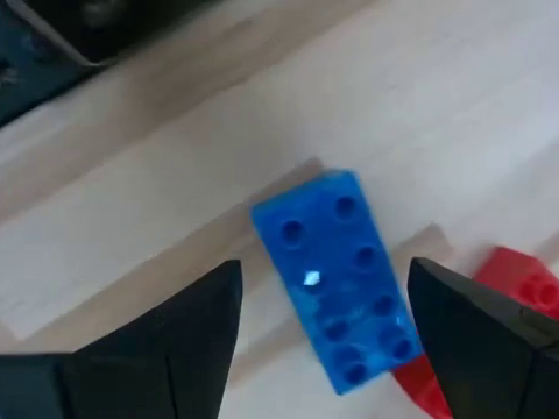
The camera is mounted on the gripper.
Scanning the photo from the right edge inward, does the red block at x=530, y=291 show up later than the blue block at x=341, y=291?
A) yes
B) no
B)
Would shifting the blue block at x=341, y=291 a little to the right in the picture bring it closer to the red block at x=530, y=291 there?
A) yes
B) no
A)
